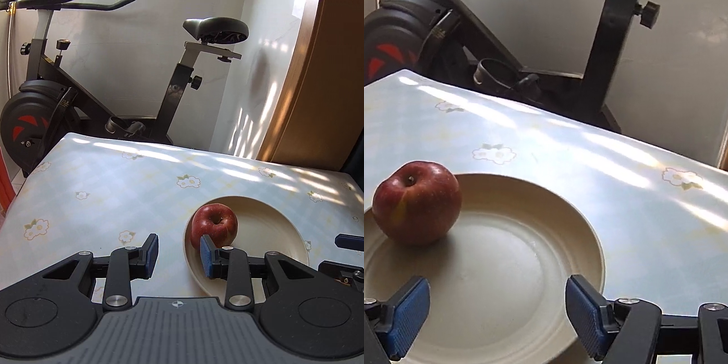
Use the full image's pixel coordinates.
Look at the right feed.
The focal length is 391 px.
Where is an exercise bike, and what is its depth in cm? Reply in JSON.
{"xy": [472, 25], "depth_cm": 87.4}
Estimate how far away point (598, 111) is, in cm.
82.4
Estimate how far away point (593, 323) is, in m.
0.10
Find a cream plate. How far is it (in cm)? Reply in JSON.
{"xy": [524, 270], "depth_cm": 28.3}
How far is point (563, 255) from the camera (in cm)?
28.8
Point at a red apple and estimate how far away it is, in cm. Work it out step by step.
Position in the image: (417, 210)
Edges: (387, 235), (450, 172)
Size in the image = sqrt((450 - 387)**2 + (235 - 172)**2) = 89 px
Physical size ~ 6.8 cm
Distance from the camera = focal length * physical size / size in the image = 391 * 6.8 / 89 = 29.9 cm
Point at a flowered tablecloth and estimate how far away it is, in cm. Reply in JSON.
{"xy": [723, 234], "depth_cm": 30.4}
